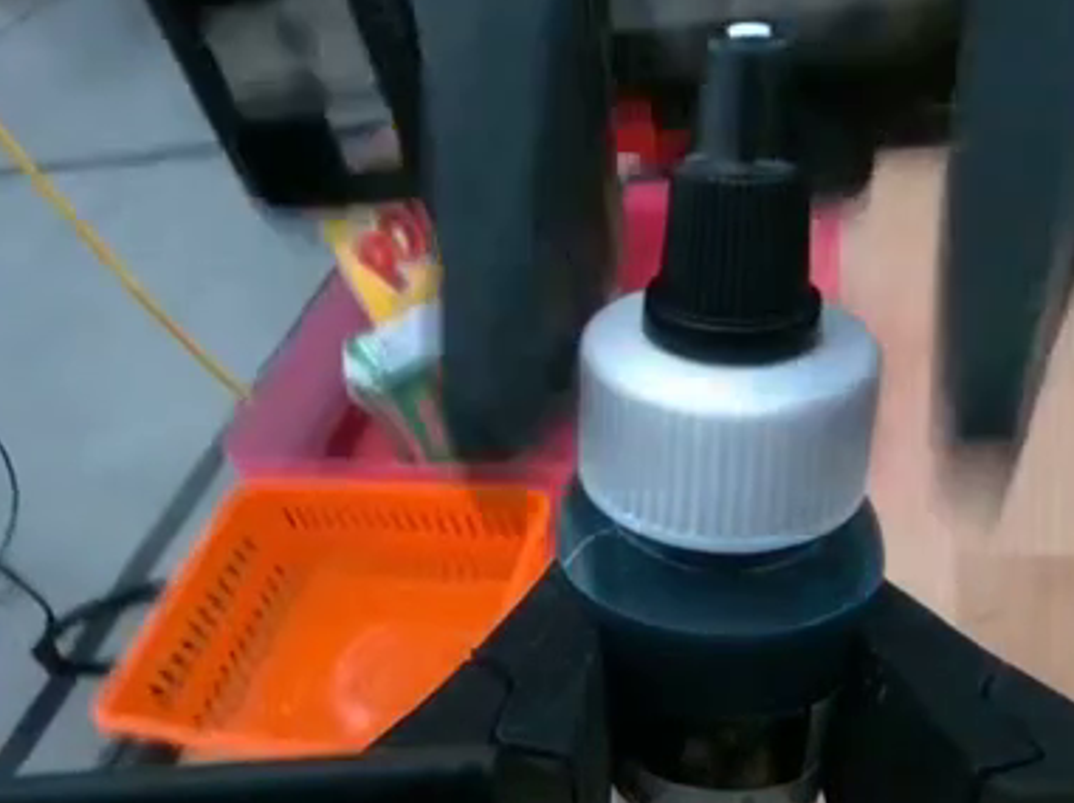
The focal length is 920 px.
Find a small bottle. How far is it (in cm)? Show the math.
Location: (720, 533)
Edge pixels: (579, 470), (866, 470)
Span in pixels = 866 − 579 = 287 px
Actual span ≈ 2.5 cm
Depth = focal length × actual span ÷ span in pixels = 920 × 2.5 ÷ 287 = 8.0 cm
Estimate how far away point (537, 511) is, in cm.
34.7
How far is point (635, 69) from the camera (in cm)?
12.9
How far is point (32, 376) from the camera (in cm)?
229.3
